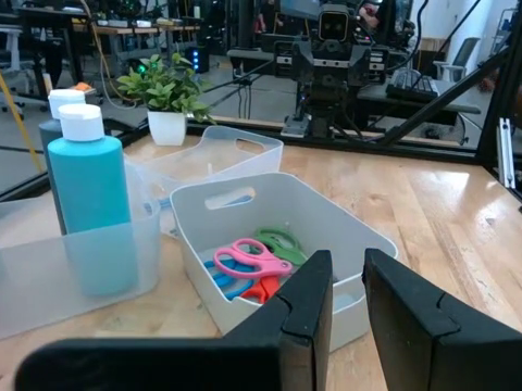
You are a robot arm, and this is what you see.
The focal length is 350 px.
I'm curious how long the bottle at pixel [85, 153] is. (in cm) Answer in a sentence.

The span of the bottle at pixel [85, 153] along its longest direction is 15.9 cm.

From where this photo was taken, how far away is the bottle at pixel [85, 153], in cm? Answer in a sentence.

The distance between the lens and the bottle at pixel [85, 153] is 25.6 cm.

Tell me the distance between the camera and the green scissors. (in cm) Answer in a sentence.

From the viewpoint of this photo, the green scissors are 40.8 cm away.

